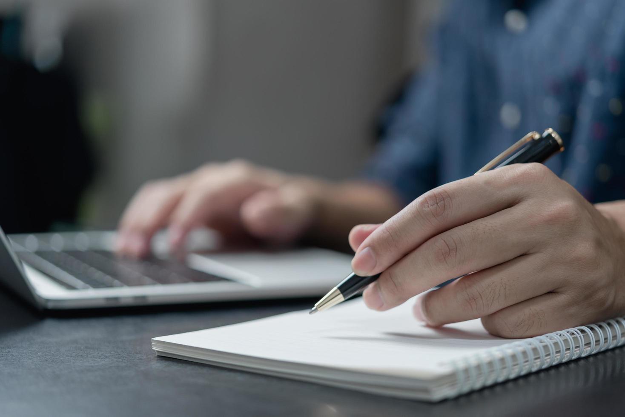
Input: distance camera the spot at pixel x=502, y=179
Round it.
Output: 0.39 meters
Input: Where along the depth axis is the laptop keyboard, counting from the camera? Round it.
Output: 0.56 meters
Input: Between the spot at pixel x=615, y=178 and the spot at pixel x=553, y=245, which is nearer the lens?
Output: the spot at pixel x=553, y=245
